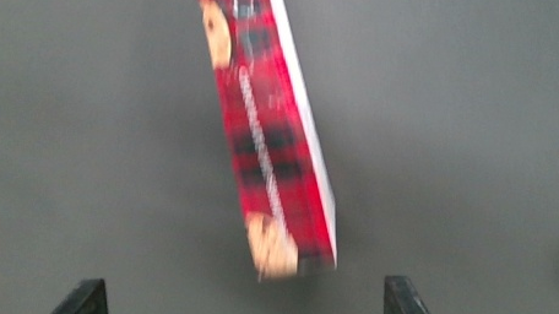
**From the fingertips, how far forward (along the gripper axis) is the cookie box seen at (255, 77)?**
I'd say 7.4 cm.

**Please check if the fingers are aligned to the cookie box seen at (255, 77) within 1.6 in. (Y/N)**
N

